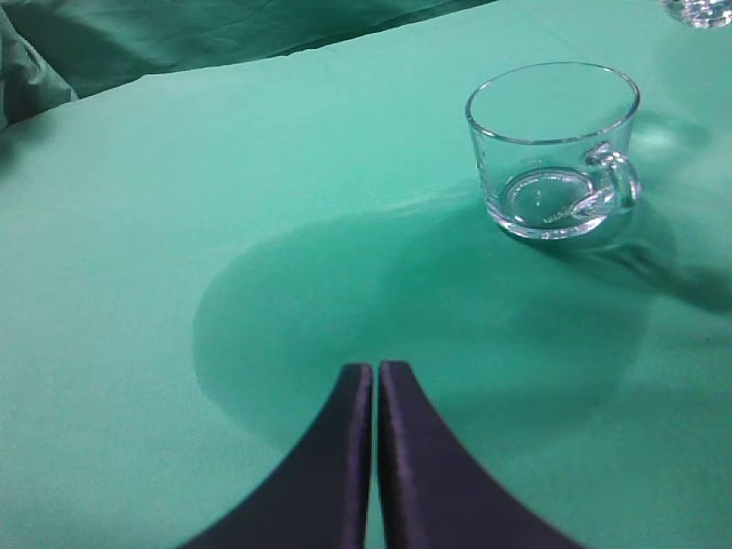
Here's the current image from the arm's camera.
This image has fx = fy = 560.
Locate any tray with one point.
I don't see any tray in this image.
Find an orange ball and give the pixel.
I don't see an orange ball.
Need depth of the mug at (551,149) from the camera. I need it in centimetres. Use a full sentence.
The camera is separated from the mug at (551,149) by 28.9 centimeters.
